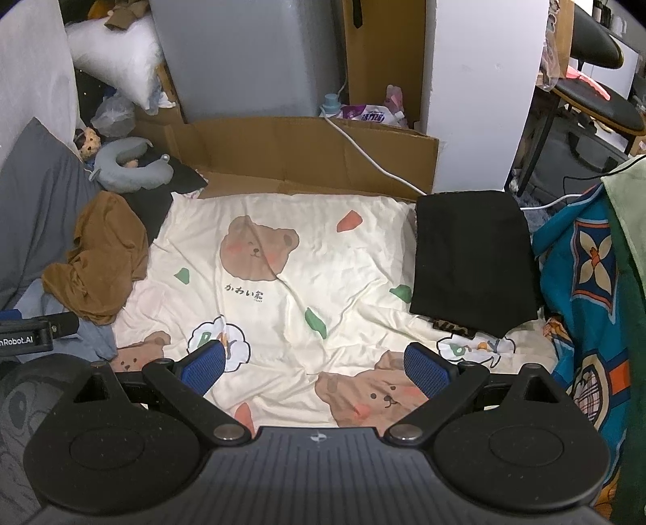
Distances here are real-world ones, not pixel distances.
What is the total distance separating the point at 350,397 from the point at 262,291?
309mm

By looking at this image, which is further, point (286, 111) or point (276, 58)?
point (286, 111)

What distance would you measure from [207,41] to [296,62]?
265 millimetres

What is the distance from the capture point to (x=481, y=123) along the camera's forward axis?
53.8 centimetres

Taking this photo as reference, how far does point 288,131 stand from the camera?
77.3 centimetres

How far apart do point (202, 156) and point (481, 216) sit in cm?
89.0

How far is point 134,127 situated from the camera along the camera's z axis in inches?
31.30

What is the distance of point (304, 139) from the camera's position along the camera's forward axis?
2.545 ft

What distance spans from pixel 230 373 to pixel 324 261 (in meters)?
0.33

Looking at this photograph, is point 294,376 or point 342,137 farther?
point 342,137

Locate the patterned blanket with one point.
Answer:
(582, 291)

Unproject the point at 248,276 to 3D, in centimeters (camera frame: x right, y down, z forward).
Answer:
(-17.1, 0.4, 70.1)

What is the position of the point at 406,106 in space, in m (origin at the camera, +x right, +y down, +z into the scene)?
(0.278, -0.544, 0.838)

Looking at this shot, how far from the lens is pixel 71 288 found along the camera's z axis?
1.958ft

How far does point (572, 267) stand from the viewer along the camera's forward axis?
0.45 metres

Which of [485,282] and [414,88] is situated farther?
[414,88]

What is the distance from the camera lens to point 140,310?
0.66 metres

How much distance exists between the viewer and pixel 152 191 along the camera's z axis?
78.5cm
